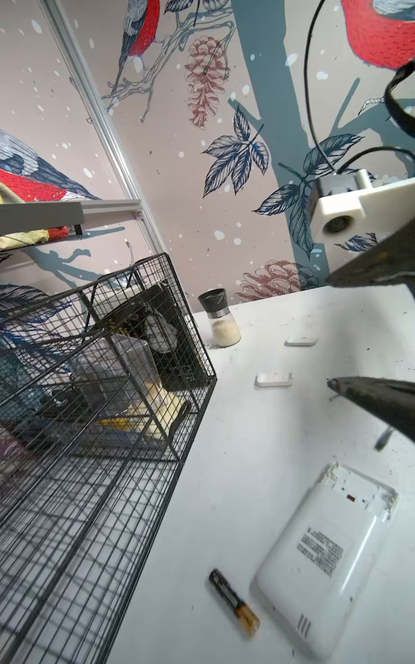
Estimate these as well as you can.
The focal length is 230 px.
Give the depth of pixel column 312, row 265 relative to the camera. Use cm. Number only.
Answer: 75.3
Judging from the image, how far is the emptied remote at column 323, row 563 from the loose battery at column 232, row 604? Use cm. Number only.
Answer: 7.1
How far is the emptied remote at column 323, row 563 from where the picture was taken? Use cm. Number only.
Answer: 17.4
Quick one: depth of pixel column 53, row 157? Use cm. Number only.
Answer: 58.9
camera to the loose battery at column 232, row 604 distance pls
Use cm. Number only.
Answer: 17.5
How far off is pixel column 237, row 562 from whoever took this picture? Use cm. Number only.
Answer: 20.3
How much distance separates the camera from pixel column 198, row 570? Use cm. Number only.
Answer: 20.6
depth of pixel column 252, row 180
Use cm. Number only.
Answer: 68.2
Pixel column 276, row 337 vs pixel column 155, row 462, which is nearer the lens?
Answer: pixel column 155, row 462
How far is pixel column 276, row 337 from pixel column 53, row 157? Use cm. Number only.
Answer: 68.4
